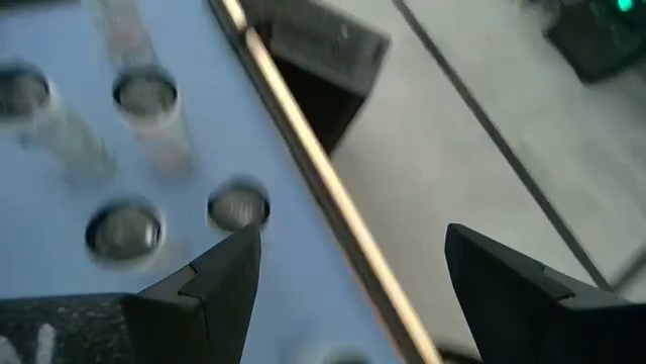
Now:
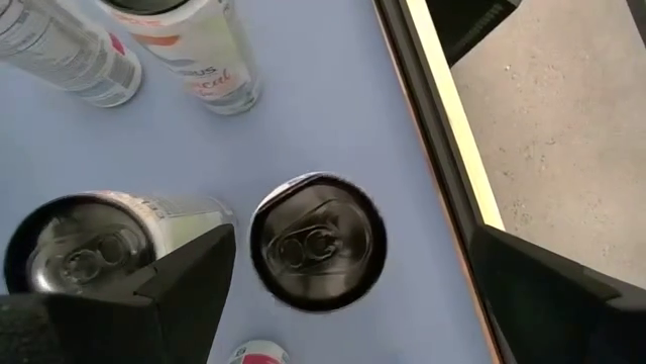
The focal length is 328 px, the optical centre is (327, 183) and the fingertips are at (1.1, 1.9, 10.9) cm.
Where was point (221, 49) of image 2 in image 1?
[178, 138]
